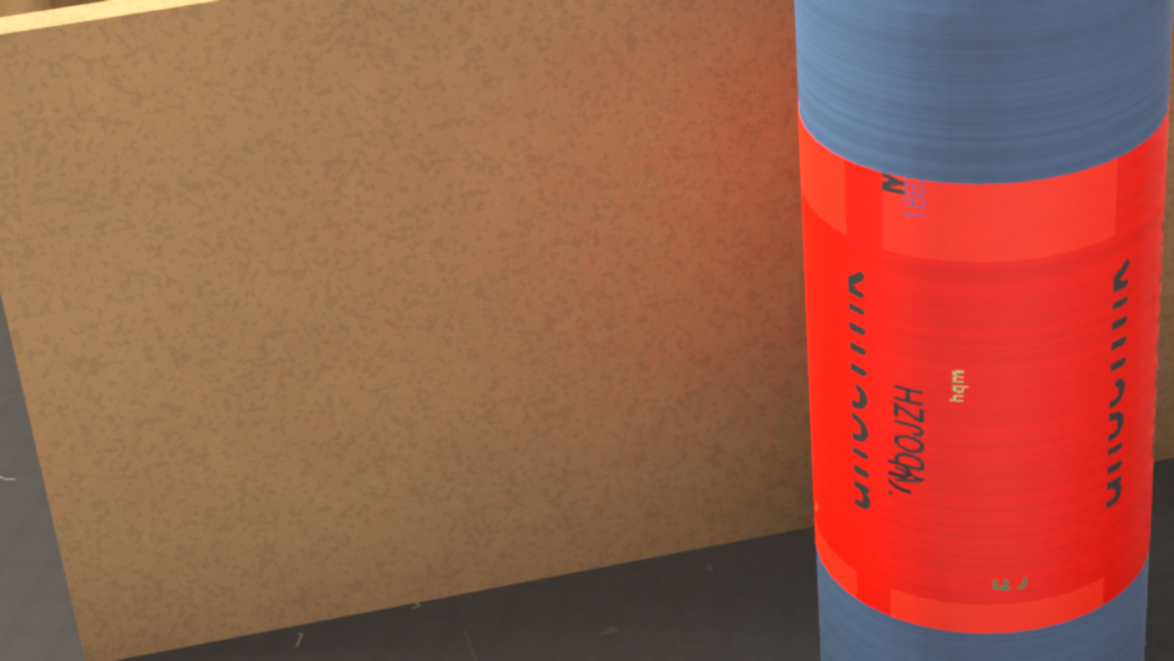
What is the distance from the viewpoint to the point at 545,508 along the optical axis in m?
0.63

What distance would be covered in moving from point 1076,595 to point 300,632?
0.20 m

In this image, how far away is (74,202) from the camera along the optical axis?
0.56 metres

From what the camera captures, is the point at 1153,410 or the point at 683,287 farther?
the point at 683,287

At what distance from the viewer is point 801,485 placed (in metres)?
0.64

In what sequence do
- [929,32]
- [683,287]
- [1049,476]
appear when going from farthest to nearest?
1. [683,287]
2. [1049,476]
3. [929,32]

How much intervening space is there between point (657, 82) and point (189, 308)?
0.12m

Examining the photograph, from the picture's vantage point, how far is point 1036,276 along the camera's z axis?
19.55 inches

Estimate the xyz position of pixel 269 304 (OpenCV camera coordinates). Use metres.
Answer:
(-0.074, -0.006, 0.584)

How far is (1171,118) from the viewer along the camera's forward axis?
0.61 m

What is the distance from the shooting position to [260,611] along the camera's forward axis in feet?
2.06

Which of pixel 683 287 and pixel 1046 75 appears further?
pixel 683 287

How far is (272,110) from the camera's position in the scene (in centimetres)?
56.0

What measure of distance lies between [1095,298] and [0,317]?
39.8 cm

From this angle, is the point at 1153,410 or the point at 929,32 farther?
the point at 1153,410

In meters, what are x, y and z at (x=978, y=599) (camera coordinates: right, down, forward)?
(0.084, 0.058, 0.537)

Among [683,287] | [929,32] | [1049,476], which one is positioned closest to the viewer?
[929,32]

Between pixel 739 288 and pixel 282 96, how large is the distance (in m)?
0.12

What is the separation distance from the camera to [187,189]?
22.26 inches

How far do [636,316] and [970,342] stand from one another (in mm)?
122

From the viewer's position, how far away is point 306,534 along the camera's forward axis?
61.8 cm

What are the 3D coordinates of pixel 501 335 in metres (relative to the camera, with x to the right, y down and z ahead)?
(-0.021, 0.001, 0.602)

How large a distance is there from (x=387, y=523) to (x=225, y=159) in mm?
109
